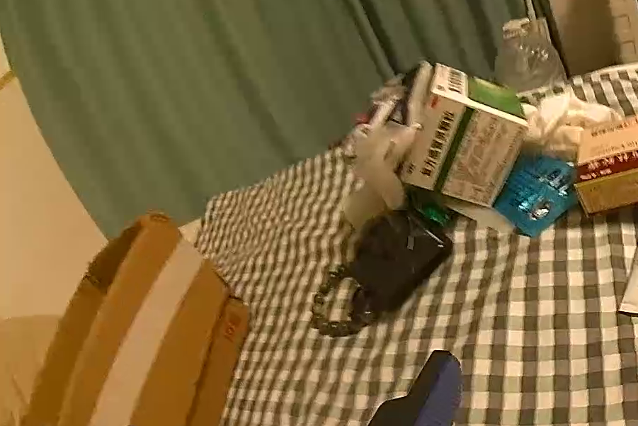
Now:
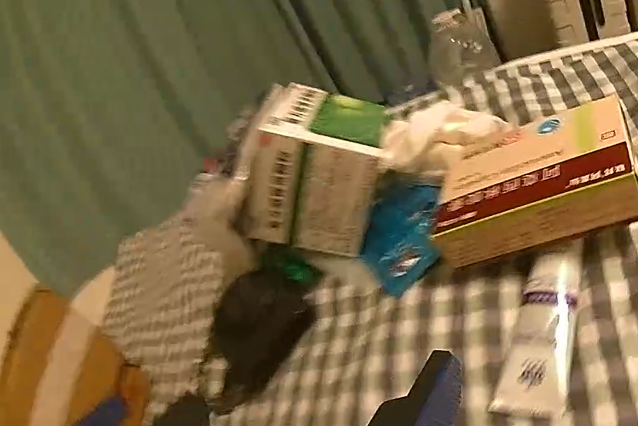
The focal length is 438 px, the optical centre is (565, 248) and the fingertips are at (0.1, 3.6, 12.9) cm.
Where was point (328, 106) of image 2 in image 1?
[474, 84]
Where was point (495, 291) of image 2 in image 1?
[617, 232]
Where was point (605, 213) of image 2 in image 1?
out of view
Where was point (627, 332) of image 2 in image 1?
out of view
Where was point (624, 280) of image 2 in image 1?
out of view
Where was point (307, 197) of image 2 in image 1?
[461, 152]
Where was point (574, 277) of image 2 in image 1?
out of view
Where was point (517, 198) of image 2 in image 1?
out of view
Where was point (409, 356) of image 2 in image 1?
[547, 275]
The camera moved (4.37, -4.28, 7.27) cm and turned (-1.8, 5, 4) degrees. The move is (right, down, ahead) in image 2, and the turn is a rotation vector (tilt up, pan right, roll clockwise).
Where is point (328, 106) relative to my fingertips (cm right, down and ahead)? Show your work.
Match in image 1: (474, 84)
Lens distortion: too large to triangulate
Depth by eye ≈ 24.1 cm
Right of the camera ≈ -15.2 cm
Down from the camera ≈ -9.1 cm
Offset = (right, down, depth) - fingertips = (-15.2, -9.1, 24.1) - (0.1, 3.6, 12.9) = (-15.3, -12.7, 11.2) cm
Is that point where the fingertips would close? no
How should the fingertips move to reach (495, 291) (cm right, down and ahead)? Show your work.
Match in image 1: (617, 232)
Lens distortion: small
With the camera's turn undone = (617, 232) rotated by (1.8, -5, -4) degrees = (577, 216)
Parallax in x = 577 - 495 = 82 px
Pixels from centre = 577 - 565 = 12 px
Depth = (focal length · move right - pixels from centre · move ahead) / parallax = (438 · 4.37 - 12 · 7.27) / 82 = (1914.06 - 87.24) / 82 = 1826.82 / 82 = 22.3 cm
Right of the camera = (x - centre x) · depth / focal length = (495 - 565) · 22.3 / 438 = -3.6 cm
Down from the camera = (y - centre y) · depth / focal length = (291 - 248) · 22.3 / 438 = 2.2 cm
Offset = (right, down, depth) - fingertips = (-3.6, 2.2, 22.3) - (0.1, 3.6, 12.9) = (-3.7, -1.4, 9.4) cm
Is that point where the fingertips would close? no
